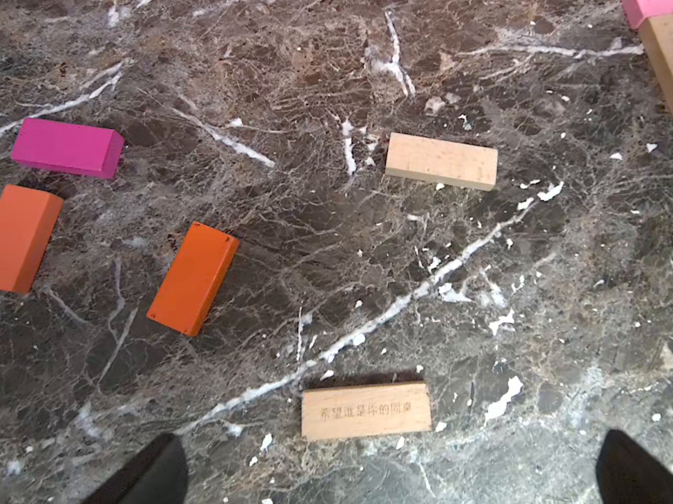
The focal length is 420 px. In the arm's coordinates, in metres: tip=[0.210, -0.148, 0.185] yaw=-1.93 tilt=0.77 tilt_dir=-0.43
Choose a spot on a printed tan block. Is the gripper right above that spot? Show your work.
Printed tan block: at (364, 412)
Going straight down, the gripper lands at: (369, 393)
Gap right in the image ≈ -0.003 m
Gap up in the image ≈ -0.009 m
Image right, in the arm's axes = (cos(yaw), sin(yaw)) = (cos(-1.93), sin(-1.93)) = (-0.352, -0.936)
Image up, in the arm's axes = (-sin(yaw), cos(yaw)) = (0.936, -0.352)
Move = gap right × image right + gap up × image up = -0.003 × (-0.352, -0.936) + (-0.009) × (0.936, -0.352) = (-0.007, 0.006) m
New position = tip + move = (0.210, -0.148) + (-0.007, 0.006) = (0.203, -0.142) m
Distance to move = √((-0.007)² + 0.006²) = 0.009 m
Lined up (within 0.02 m)? 0.009 < 0.02, so yes
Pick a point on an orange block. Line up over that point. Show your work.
Orange block: at (15, 239)
Going straight down, the gripper lands at: (369, 393)
Gap right in the image ≈ -0.219 m
Gap up in the image ≈ 0.086 m
Image right, in the arm's axes = (cos(yaw), sin(yaw)) = (cos(-1.93), sin(-1.93)) = (-0.352, -0.936)
Image up, in the arm's axes = (-sin(yaw), cos(yaw)) = (0.936, -0.352)
Move = gap right × image right + gap up × image up = -0.219 × (-0.352, -0.936) + 0.086 × (0.936, -0.352) = (0.158, 0.175) m
New position = tip + move = (0.210, -0.148) + (0.158, 0.175) = (0.368, 0.027) m
Distance to move = √(0.158² + 0.175²) = 0.236 m
Already lined up (within 0.02 m)? 0.236 ≥ 0.02, so no
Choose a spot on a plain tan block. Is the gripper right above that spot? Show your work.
Plain tan block: at (440, 160)
Going straight down, the gripper lands at: (369, 393)
Gap right in the image ≈ 0.047 m
Gap up in the image ≈ 0.138 m
Image right, in the arm's axes = (cos(yaw), sin(yaw)) = (cos(-1.93), sin(-1.93)) = (-0.352, -0.936)
Image up, in the arm's axes = (-sin(yaw), cos(yaw)) = (0.936, -0.352)
Move = gap right × image right + gap up × image up = 0.047 × (-0.352, -0.936) + 0.138 × (0.936, -0.352) = (0.113, -0.093) m
New position = tip + move = (0.210, -0.148) + (0.113, -0.093) = (0.323, -0.241) m
Distance to move = √(0.113² + (-0.093)²) = 0.146 m
Lined up (within 0.02 m)? 0.146 ≥ 0.02, so no
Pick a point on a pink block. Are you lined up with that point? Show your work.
Pink block: at (667, 0)
Going straight down, the gripper lands at: (369, 393)
Gap right in the image ≈ 0.230 m
Gap up in the image ≈ 0.267 m
Image right, in the arm's axes = (cos(yaw), sin(yaw)) = (cos(-1.93), sin(-1.93)) = (-0.352, -0.936)
Image up, in the arm's axes = (-sin(yaw), cos(yaw)) = (0.936, -0.352)
Move = gap right × image right + gap up × image up = 0.230 × (-0.352, -0.936) + 0.267 × (0.936, -0.352) = (0.169, -0.309) m
New position = tip + move = (0.210, -0.148) + (0.169, -0.309) = (0.379, -0.457) m
Distance to move = √(0.169² + (-0.309)²) = 0.352 m
Lined up (within 0.02 m)? 0.352 ≥ 0.02, so no
